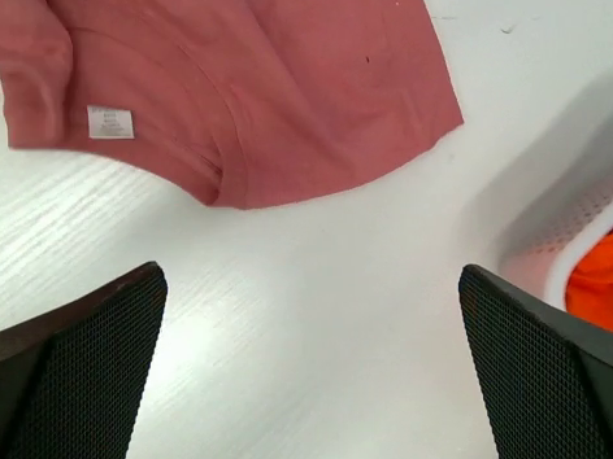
**Question:** with the cloth at pixel column 262, row 39 stationary, does the gripper need to move left to line up with it? (Y/N)
**Answer:** Y

**Question:** Holding the gripper in place, would the white label need a rightward shift to come in line with it? (Y/N)
**Answer:** Y

**Question:** Direction in the image for moving the cloth at pixel column 262, row 39 to the white label? Answer up or down.
**Answer:** Down

**Question:** Is it true that advancing the gripper 50 centimetres would make its fingertips undershoot the cloth at pixel column 262, row 39? (Y/N)
**Answer:** N

**Question:** If the gripper moves 20 centimetres straight forward, do its fingertips undershoot the position level with the white label? (Y/N)
**Answer:** N

